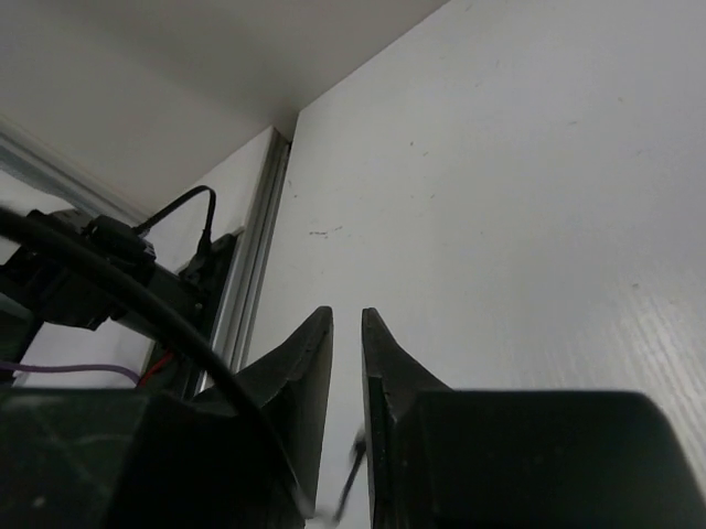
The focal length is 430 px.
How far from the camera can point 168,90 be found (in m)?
0.56

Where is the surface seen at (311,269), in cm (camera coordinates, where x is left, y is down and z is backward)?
(4.1, 0.7, -35.0)

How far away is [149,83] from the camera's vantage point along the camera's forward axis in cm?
55.2

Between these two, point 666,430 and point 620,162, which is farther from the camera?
point 620,162

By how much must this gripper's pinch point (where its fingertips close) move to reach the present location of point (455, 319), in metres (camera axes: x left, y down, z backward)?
(-0.056, 0.012, -0.086)

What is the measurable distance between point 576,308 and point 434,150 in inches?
7.07

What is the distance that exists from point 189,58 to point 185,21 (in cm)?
4.4

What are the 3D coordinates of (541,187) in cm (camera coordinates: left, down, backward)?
(-10.2, -4.2, -24.8)

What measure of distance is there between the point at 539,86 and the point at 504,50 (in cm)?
7.3

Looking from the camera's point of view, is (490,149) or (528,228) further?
(490,149)

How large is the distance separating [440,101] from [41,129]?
571 mm

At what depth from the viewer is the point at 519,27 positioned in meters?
0.35

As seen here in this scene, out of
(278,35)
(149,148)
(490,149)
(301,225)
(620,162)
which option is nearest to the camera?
(620,162)

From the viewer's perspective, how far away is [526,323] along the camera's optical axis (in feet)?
0.68

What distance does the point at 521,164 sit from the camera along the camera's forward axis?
0.876 feet

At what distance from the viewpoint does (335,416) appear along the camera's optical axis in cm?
25.0

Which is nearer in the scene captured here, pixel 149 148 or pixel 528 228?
pixel 528 228

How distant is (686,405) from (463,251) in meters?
0.13

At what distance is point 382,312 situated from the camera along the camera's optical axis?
0.896 feet

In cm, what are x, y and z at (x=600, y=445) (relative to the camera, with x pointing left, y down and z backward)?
(-1.7, 1.3, -3.1)

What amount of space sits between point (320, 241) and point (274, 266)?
56 millimetres

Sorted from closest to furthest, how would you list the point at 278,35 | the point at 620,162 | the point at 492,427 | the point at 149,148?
1. the point at 492,427
2. the point at 620,162
3. the point at 278,35
4. the point at 149,148

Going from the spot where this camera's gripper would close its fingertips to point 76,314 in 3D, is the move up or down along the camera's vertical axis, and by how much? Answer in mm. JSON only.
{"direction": "down", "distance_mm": 23}

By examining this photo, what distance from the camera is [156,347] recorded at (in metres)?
0.45

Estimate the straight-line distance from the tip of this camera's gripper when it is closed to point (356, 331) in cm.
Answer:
13.2

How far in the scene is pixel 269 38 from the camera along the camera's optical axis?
0.51 m

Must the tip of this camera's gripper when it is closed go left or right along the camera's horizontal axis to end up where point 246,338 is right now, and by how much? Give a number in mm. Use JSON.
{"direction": "left", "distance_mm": 92}
